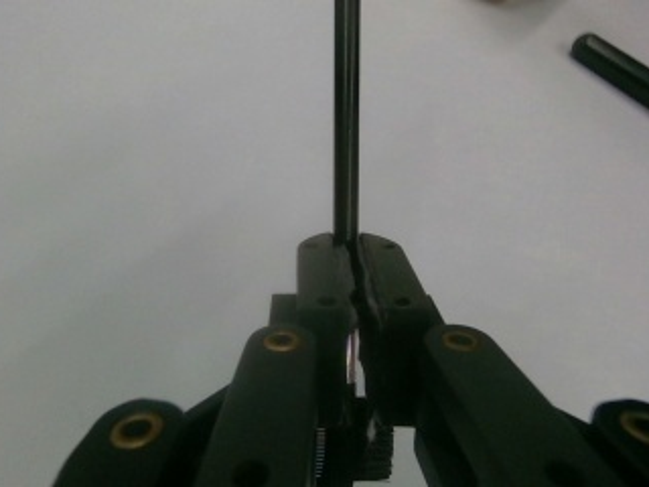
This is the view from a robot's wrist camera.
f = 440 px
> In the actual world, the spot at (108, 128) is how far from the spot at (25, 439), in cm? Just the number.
13.5
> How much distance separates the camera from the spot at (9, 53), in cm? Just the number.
21.3
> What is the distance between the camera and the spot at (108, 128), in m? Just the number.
0.204
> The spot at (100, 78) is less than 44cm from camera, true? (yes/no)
Yes.
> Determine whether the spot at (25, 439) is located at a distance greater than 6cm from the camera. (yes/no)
Yes.
